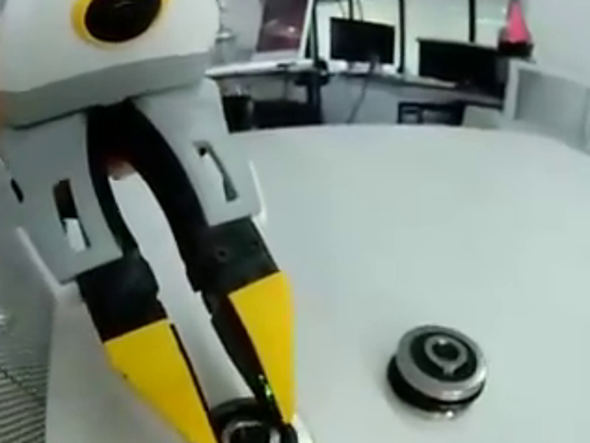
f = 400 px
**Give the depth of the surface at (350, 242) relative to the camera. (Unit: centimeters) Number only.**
28.4

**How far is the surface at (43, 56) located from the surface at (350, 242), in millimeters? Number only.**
237

